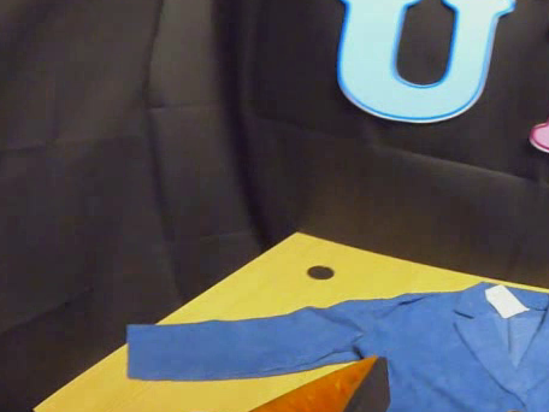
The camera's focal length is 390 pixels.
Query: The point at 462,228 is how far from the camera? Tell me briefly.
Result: Roughly 26.9 inches.
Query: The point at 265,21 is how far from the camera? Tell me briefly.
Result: Roughly 29.7 inches.
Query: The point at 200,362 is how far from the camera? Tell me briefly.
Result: Roughly 18.1 inches.
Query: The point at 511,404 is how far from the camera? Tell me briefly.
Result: Roughly 12.6 inches.
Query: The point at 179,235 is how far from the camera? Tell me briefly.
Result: Roughly 38.7 inches.
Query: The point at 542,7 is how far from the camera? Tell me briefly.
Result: Roughly 18.4 inches.
